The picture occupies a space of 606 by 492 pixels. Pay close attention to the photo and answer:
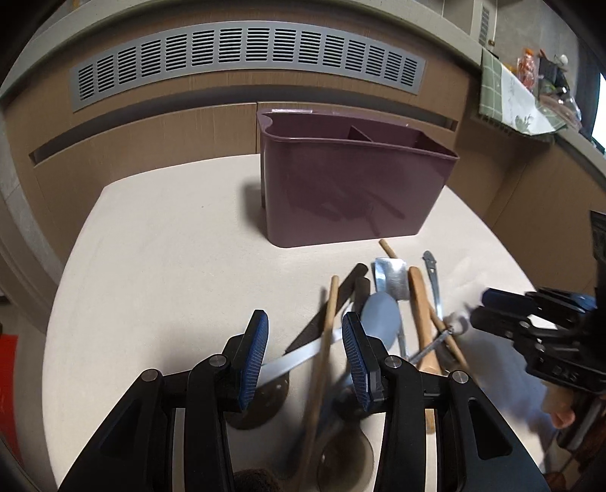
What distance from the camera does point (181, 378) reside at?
69mm

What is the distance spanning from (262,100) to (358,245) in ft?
0.850

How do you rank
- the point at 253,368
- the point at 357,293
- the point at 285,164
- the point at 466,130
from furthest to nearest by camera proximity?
the point at 466,130, the point at 357,293, the point at 285,164, the point at 253,368

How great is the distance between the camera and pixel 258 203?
0.254 m

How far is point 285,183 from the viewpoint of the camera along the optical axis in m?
0.162

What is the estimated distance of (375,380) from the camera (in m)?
0.069

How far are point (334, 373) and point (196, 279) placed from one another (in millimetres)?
130

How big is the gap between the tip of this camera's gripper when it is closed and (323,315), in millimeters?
43

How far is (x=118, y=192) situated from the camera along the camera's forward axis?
254 millimetres

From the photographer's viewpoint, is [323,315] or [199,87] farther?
[199,87]

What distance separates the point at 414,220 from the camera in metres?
0.227

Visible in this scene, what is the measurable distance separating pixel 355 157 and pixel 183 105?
274 millimetres

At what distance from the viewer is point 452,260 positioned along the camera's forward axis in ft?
0.741

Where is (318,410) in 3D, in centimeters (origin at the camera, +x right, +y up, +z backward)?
(0.9, -9.3, -11.8)

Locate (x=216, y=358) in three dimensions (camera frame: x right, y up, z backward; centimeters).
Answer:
(-3.2, -3.8, -7.6)

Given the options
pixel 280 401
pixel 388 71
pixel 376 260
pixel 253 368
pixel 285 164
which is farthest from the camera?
pixel 388 71

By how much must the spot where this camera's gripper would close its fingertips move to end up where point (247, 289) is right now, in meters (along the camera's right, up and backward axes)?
(-0.043, 0.008, -0.048)

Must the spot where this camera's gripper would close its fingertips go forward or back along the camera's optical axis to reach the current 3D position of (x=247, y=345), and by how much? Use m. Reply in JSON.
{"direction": "back", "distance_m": 0.044}

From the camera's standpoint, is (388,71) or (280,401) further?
(388,71)

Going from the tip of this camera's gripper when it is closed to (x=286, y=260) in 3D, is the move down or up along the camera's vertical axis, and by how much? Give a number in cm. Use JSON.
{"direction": "up", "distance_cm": 3.0}

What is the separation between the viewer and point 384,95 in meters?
0.316

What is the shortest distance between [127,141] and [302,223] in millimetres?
309

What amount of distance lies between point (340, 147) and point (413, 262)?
0.138 metres

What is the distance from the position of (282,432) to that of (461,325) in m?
0.169

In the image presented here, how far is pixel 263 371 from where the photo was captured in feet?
0.424

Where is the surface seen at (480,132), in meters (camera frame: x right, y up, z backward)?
(0.460, 0.320, -0.410)

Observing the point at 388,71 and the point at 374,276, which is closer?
the point at 374,276
